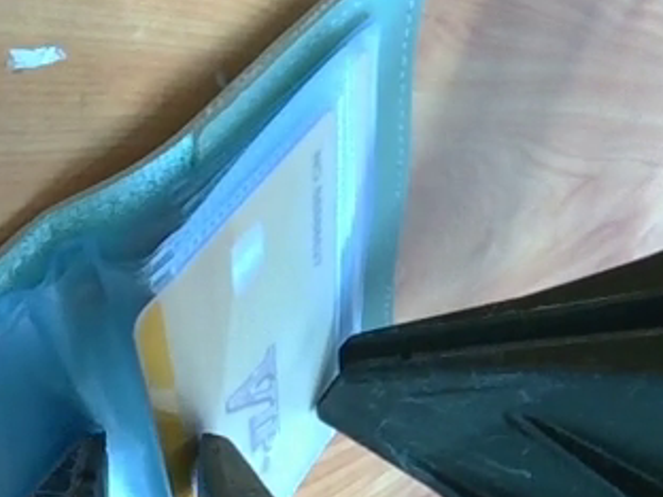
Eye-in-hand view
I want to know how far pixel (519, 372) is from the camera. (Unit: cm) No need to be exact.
Close to 17 centimetres.
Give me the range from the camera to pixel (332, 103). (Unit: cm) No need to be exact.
Roughly 15 centimetres from the viewpoint.
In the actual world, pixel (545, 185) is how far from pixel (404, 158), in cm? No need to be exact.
12 centimetres or so.
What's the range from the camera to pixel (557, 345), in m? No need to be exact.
About 0.17 metres.
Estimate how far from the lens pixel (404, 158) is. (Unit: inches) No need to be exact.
8 inches or so.
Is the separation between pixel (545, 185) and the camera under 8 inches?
No.
